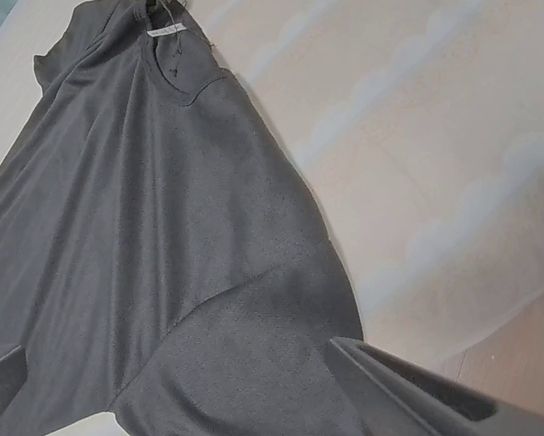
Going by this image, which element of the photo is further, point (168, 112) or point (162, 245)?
point (168, 112)

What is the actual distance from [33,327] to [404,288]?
31.2cm

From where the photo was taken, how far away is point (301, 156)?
7.42 inches

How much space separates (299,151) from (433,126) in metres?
0.071

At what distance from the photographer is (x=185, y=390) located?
0.591 feet

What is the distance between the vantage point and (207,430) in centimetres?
17.9

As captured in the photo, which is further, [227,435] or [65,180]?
[65,180]

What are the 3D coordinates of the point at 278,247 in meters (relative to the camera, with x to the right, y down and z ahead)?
(0.004, 0.015, 0.176)

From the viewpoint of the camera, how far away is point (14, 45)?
0.620 meters

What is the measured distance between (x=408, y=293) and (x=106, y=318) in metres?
0.200

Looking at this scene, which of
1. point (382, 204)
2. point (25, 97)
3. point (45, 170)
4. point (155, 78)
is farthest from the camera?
point (25, 97)

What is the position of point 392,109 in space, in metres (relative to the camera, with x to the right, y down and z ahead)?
(0.065, -0.054, 0.169)

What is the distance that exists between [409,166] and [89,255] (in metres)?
0.243

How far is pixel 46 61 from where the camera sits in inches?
15.05

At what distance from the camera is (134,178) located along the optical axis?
0.246 meters

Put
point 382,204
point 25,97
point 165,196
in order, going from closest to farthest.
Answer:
point 382,204 < point 165,196 < point 25,97

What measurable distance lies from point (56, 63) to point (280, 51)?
37.1 cm

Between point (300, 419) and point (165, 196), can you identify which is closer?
point (300, 419)

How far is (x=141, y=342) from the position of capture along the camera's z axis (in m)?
0.200

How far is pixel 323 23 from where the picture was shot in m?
0.199

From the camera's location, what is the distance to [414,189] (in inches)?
6.20

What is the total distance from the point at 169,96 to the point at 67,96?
182 mm

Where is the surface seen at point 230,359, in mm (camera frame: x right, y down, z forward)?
(-19, 77, 174)
